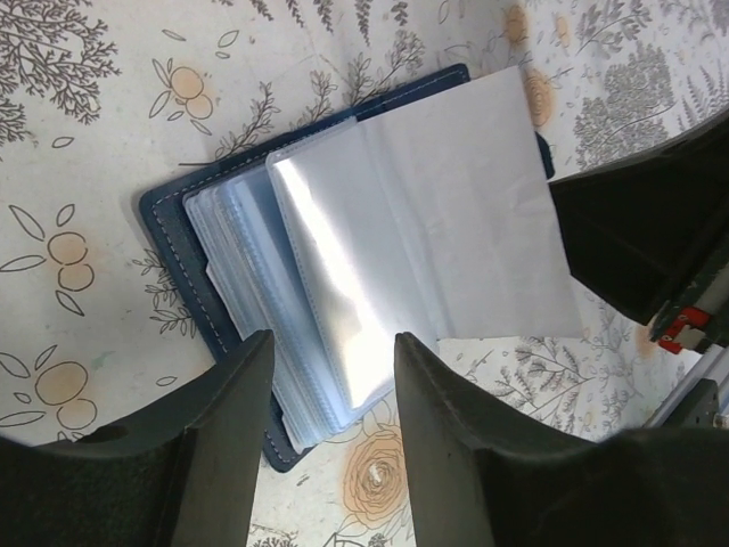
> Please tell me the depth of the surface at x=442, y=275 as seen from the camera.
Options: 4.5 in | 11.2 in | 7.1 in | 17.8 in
7.1 in
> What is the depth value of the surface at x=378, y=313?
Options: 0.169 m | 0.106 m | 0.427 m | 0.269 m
0.169 m
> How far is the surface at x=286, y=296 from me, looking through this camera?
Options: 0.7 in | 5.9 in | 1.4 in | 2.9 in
5.9 in
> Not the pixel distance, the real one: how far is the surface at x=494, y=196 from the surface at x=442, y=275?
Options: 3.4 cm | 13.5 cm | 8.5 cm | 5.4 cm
3.4 cm
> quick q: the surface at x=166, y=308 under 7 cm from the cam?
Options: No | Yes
No
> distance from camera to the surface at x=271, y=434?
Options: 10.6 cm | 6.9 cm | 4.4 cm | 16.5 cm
16.5 cm
